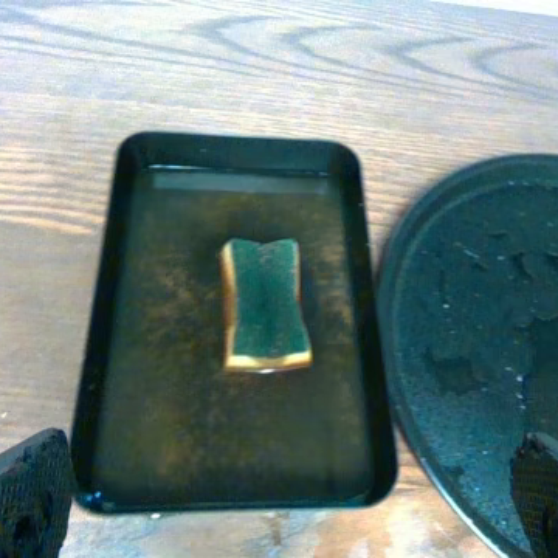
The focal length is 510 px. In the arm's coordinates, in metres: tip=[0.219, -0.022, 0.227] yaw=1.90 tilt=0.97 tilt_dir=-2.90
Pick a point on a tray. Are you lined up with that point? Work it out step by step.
Tray: at (202, 439)
Spot straight below the gripper: (239, 527)
Error right in the image ≈ -0.026 m
Error up in the image ≈ 0.050 m
Image right, in the arm's axes = (cos(yaw), sin(yaw)) = (cos(1.90), sin(1.90)) = (-0.323, 0.946)
Image up, in the arm's axes = (-sin(yaw), cos(yaw)) = (-0.946, -0.323)
Move = error right × image right + error up × image up = -0.026 × (-0.323, 0.946) + 0.050 × (-0.946, -0.323) = (-0.039, -0.041) m
New position = tip + move = (0.219, -0.022) + (-0.039, -0.041) = (0.180, -0.063) m
Length of the move = √((-0.039)² + (-0.041)²) = 0.057 m
Lined up (within 0.02 m)? 0.057 ≥ 0.02, so no
